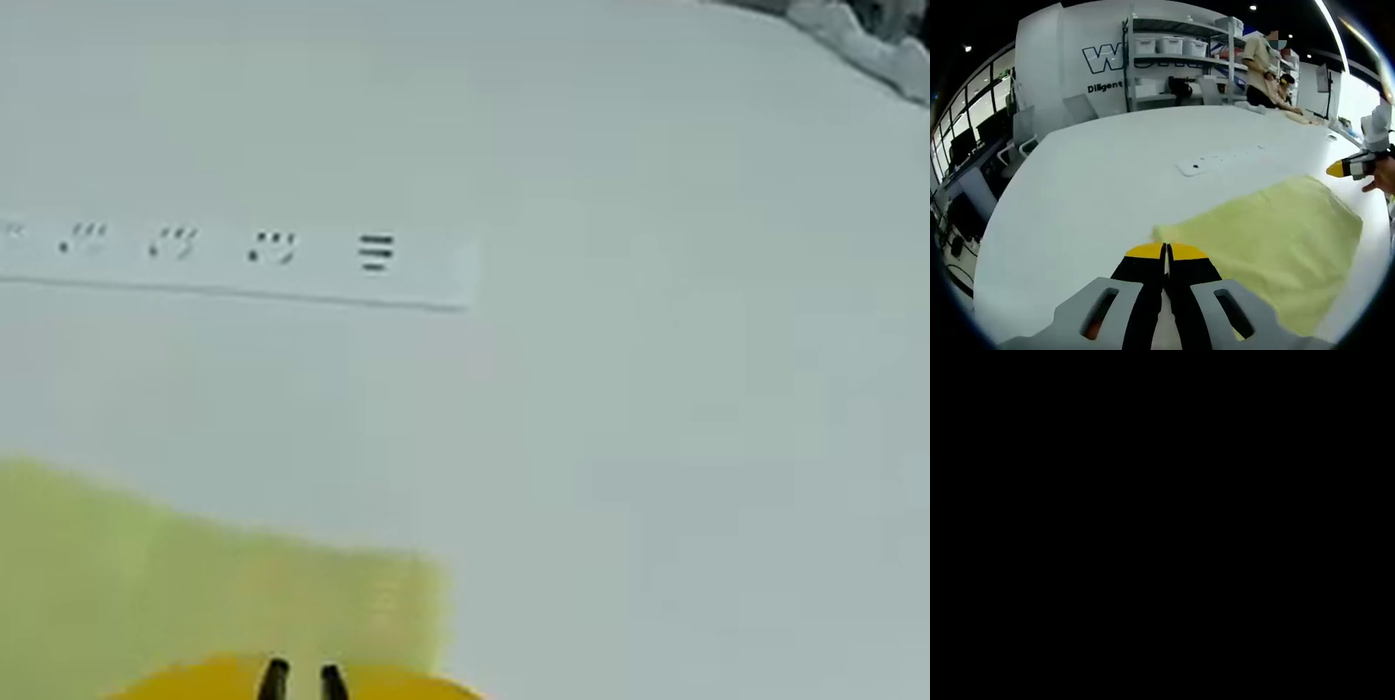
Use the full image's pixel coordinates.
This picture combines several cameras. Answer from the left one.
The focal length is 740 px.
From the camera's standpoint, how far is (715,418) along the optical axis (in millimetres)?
246

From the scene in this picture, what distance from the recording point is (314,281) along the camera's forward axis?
0.904ft

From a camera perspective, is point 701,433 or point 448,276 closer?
point 701,433

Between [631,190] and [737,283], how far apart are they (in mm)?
82

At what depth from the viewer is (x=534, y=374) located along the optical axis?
0.252 meters

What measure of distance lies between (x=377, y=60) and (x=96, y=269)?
0.278 meters

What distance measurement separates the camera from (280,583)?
0.575 ft

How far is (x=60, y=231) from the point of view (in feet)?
0.926

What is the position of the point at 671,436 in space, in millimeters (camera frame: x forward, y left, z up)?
(238, -69, -29)

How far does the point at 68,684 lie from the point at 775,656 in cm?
18.2

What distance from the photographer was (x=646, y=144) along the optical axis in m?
0.411

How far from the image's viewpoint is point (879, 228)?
382mm

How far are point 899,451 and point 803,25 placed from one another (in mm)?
696

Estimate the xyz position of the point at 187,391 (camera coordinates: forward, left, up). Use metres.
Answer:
(0.224, 0.089, -0.014)

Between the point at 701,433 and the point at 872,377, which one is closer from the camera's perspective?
the point at 701,433

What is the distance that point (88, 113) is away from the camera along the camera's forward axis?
0.378 m

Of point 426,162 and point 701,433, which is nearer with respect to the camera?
point 701,433
